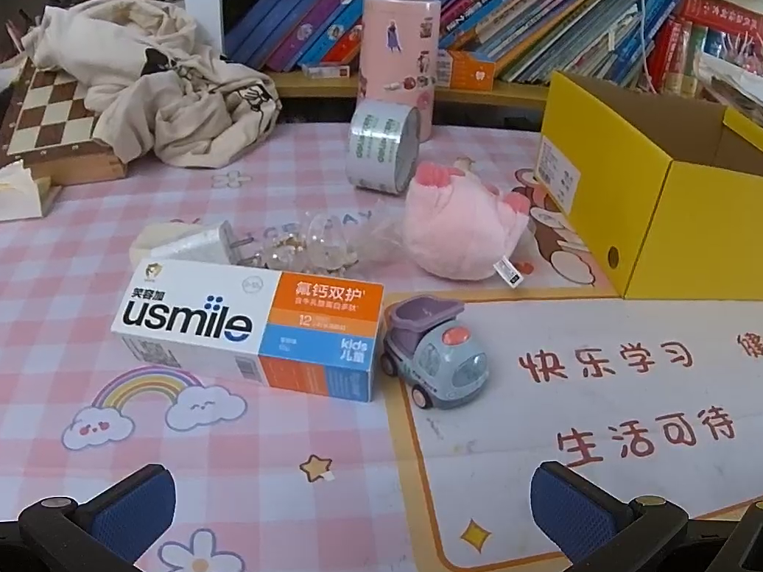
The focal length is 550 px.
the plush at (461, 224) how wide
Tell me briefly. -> I'd estimate 7.9 centimetres.
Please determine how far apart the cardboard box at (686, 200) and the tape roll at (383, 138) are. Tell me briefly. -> Best guess: 24.2 centimetres.
